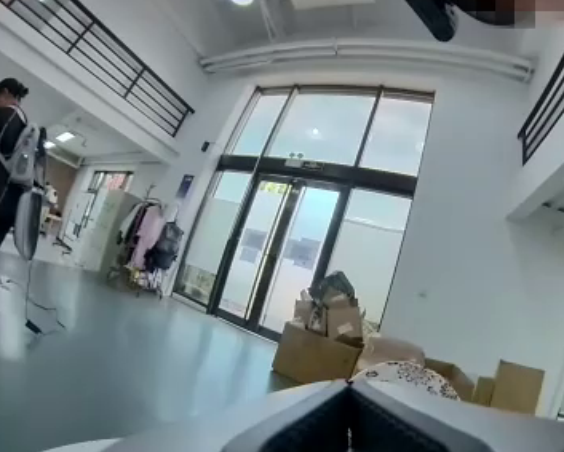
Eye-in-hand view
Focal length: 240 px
Question: I'm trying to figure out if pixel (283,194) or pixel (232,96) is closer to the camera. Which?
Answer: Pixel (283,194).

Question: What distance is pixel (472,190) from the camera at?
Answer: Around 236 centimetres.

Question: Compare the depth of pixel (214,277) and pixel (139,313); which is closer to the camera?
Answer: Pixel (139,313).

Question: Based on this photo, what's the distance between pixel (139,313) and pixel (337,302)?
Answer: Around 230 centimetres.

Question: how far away is pixel (211,270) from the camera in this shot
Answer: Around 392 centimetres.

